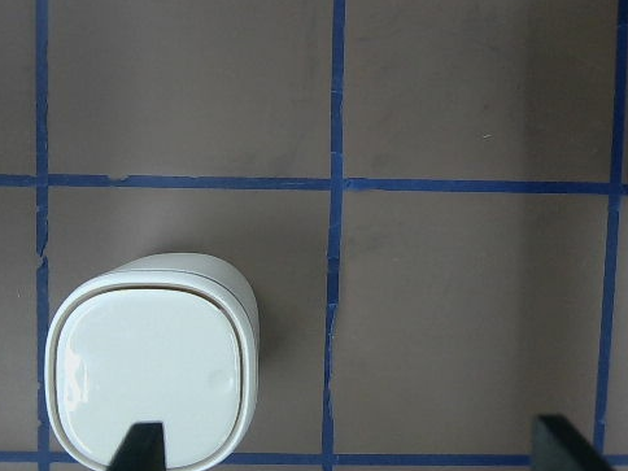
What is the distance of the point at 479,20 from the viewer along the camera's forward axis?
0.491m

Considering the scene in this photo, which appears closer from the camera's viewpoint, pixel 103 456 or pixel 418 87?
pixel 103 456

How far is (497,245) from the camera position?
20.31 inches

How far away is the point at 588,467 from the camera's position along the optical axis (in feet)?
0.399

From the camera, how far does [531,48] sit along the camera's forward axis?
0.496 m

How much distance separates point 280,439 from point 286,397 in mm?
37

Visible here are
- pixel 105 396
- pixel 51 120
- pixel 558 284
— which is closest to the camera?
pixel 105 396

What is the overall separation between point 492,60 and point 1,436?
527 millimetres

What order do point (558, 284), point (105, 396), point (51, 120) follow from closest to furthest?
point (105, 396) → point (51, 120) → point (558, 284)

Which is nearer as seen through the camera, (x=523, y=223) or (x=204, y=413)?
(x=204, y=413)

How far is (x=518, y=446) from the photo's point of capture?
539mm

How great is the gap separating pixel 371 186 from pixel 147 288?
0.216 metres

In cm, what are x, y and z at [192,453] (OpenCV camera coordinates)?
(-7.7, 13.8, 38.5)

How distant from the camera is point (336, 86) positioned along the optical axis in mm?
494

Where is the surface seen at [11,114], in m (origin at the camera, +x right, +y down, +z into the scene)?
(-0.248, -0.099, 0.483)

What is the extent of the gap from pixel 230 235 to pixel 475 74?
0.805 ft

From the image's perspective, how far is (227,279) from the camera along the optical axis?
1.417 feet

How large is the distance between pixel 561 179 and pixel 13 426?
0.515 meters

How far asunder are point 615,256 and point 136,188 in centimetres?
41.2

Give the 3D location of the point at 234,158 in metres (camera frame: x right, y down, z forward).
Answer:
(-0.067, -0.064, 0.498)

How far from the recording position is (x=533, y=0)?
490 millimetres

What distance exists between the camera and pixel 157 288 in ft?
1.222
